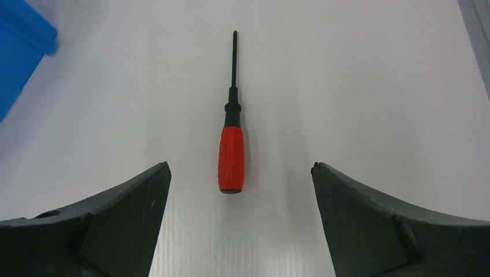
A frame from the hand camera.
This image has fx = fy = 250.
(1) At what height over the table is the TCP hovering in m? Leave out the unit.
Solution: 0.075
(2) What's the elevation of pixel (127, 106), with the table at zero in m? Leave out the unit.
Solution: 0.000
